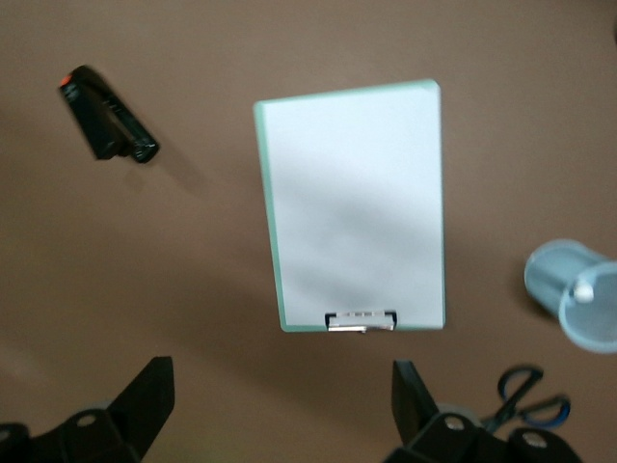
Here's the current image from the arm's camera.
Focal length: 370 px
What left/right and up/down correction puts the clipboard @ <350, 158> dead ahead of the jaws (mm)? No need to be exact.

63 right; 116 up

After going 160 mm forward, am I still short of the clipboard @ <350, 158>?

yes

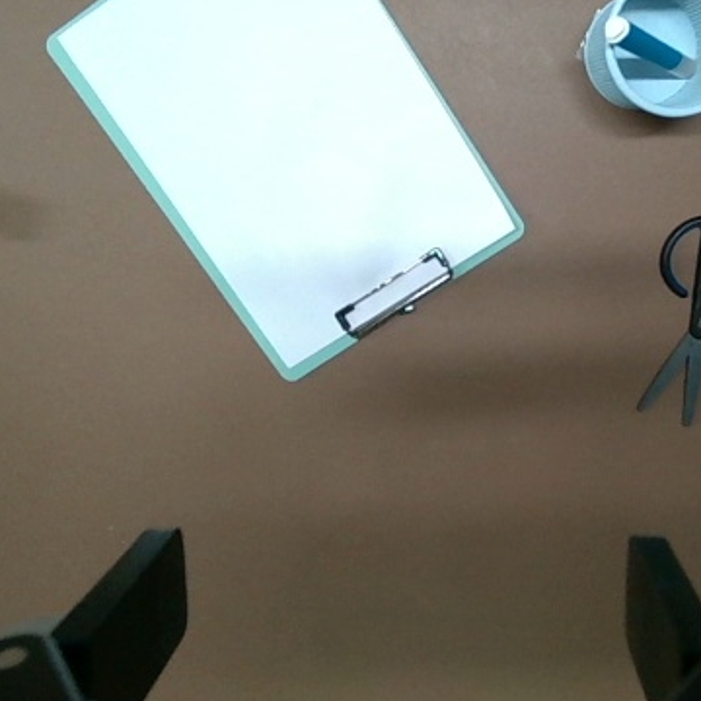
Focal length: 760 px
What left/right and up/down correction puts the blue marker @ <624, 34> dead ahead of the jaws (mm)? No need to be exact.

109 right; 171 up

After going 400 mm forward, am I still short of the blue marker @ <624, 34>?

no

